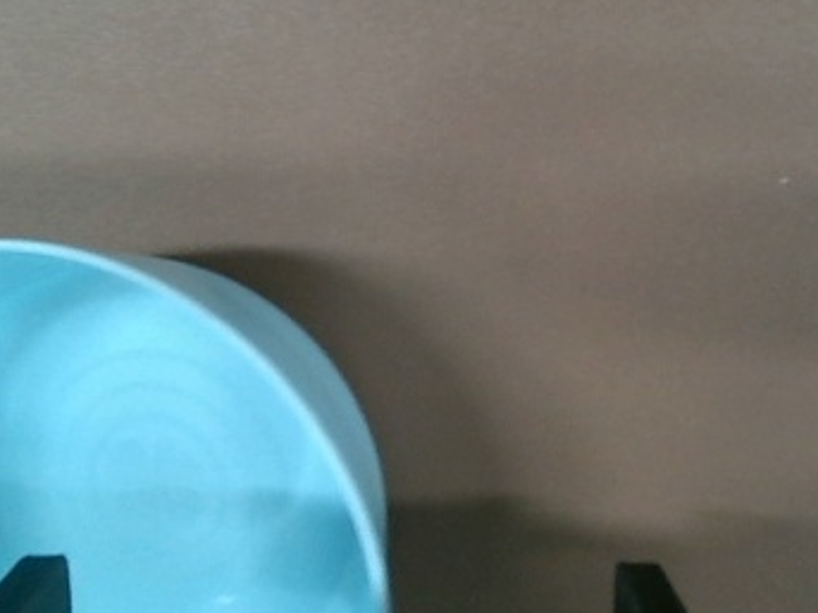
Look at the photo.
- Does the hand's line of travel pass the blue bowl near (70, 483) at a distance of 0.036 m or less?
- no
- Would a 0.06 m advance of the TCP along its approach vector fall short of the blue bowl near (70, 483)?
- no
